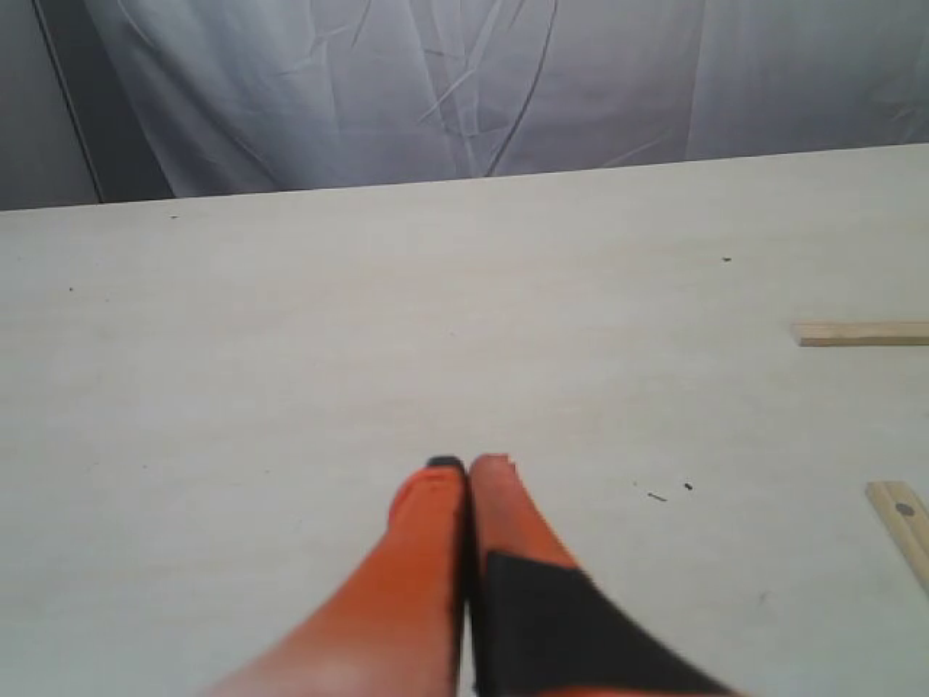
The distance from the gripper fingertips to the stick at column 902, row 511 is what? 29.9 cm
